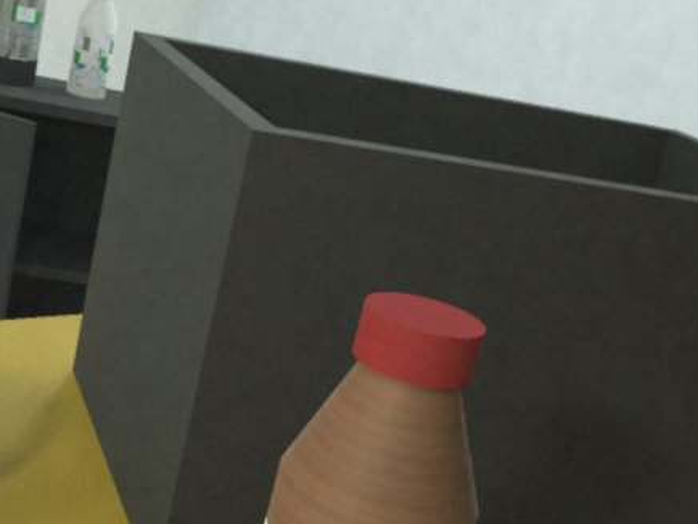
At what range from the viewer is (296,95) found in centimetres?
60.8

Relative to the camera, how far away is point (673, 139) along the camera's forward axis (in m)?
0.684

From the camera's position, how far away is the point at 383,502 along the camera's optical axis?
0.298 meters

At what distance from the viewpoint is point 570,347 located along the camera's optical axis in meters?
0.475

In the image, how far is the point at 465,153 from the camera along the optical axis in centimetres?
64.8

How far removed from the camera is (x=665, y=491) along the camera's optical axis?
1.684ft

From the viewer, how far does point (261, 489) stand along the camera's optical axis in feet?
1.475

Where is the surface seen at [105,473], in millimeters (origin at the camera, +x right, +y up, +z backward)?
(-102, -89, -526)

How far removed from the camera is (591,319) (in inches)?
18.65

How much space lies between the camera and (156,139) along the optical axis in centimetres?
51.9
